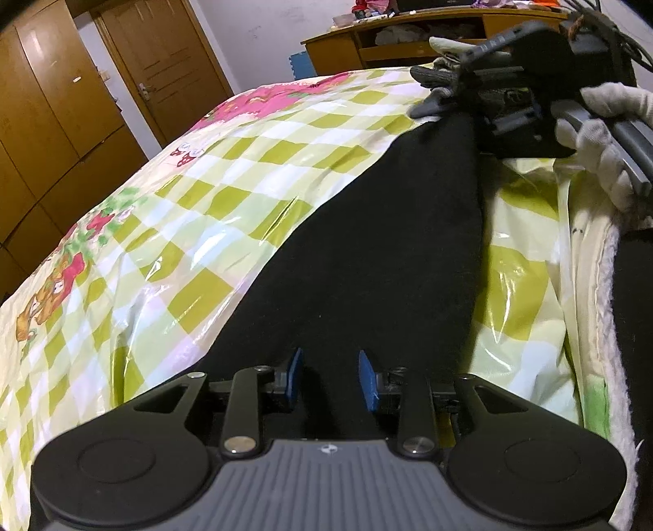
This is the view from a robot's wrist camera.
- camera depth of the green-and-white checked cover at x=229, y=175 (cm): 42.1
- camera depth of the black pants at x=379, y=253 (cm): 19.5
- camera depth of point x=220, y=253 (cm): 29.2
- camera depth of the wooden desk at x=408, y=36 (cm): 95.4
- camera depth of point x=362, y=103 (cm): 46.9
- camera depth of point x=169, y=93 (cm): 213.5
